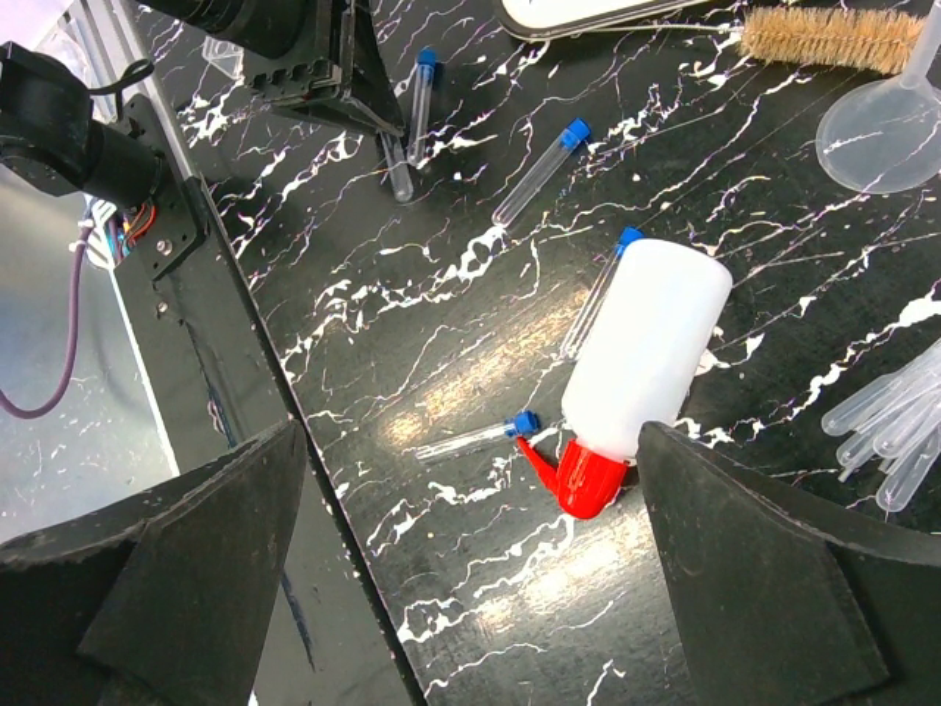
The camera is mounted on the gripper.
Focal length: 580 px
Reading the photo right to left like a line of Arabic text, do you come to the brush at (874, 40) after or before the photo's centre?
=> before
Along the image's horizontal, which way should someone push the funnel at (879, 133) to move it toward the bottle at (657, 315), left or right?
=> left
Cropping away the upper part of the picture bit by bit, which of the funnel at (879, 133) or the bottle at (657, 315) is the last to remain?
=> the bottle
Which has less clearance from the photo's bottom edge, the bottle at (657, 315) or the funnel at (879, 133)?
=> the bottle
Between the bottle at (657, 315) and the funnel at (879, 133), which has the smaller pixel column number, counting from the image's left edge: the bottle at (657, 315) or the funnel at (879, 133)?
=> the bottle
